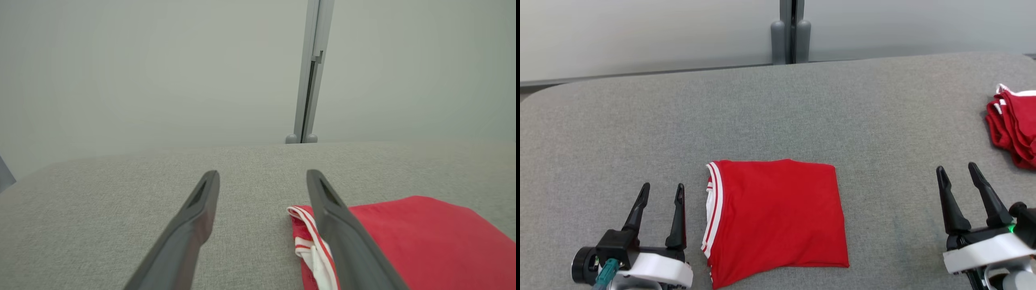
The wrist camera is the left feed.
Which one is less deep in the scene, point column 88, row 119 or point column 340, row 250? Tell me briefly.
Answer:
Pretty sure it's point column 340, row 250.
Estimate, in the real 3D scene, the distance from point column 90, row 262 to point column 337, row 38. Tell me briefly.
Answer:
The distance is about 28.0 in.
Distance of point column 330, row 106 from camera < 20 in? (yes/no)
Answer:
No.
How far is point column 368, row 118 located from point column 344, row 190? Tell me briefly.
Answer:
Roughly 22.5 in in a straight line.
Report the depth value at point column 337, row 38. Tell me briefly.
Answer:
Around 24.9 in.
